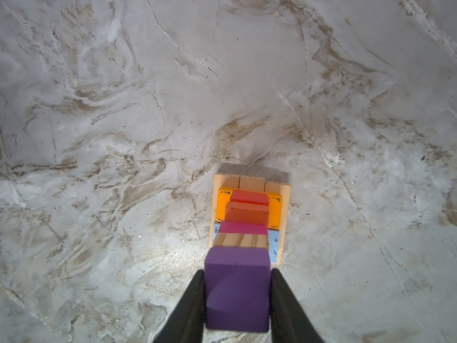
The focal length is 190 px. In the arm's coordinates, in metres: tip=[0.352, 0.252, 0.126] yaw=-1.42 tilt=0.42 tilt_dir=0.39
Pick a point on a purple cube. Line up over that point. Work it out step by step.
Purple cube: pixel (237, 290)
Spot straight below the gripper: (236, 280)
Gap right in the picture ~ 0.002 m
Gap up in the picture ~ 0.002 m
Picture right, in the arm's axes = (cos(yaw), sin(yaw)) = (cos(-1.42), sin(-1.42)) = (0.150, -0.989)
Picture up, in the arm's axes = (-sin(yaw), cos(yaw)) = (0.989, 0.150)
Move = gap right * picture right + gap up * picture up = 0.002 * (0.150, -0.989) + 0.002 * (0.989, 0.150) = (0.002, -0.002) m
Goal = tip + move = (0.352, 0.252) + (0.002, -0.002) = (0.354, 0.250) m
Length of the move = sqrt(0.002**2 + (-0.002)**2) = 0.003 m
Lined up before moving (within 0.02 m)? 0.003 < 0.02, so yes
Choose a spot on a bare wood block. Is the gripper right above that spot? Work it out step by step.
Bare wood block: pixel (240, 240)
Spot straight below the gripper: (236, 280)
Gap right in the picture ~ 0.001 m
Gap up in the picture ~ 0.013 m
Picture right, in the arm's axes = (cos(yaw), sin(yaw)) = (cos(-1.42), sin(-1.42)) = (0.150, -0.989)
Picture up, in the arm's axes = (-sin(yaw), cos(yaw)) = (0.989, 0.150)
Move = gap right * picture right + gap up * picture up = 0.001 * (0.150, -0.989) + 0.013 * (0.989, 0.150) = (0.013, 0.001) m
Goal = tip + move = (0.352, 0.252) + (0.013, 0.001) = (0.365, 0.253) m
Length of the move = sqrt(0.013**2 + 0.001**2) = 0.013 m
Lined up (within 0.02 m)? 0.013 < 0.02, so yes
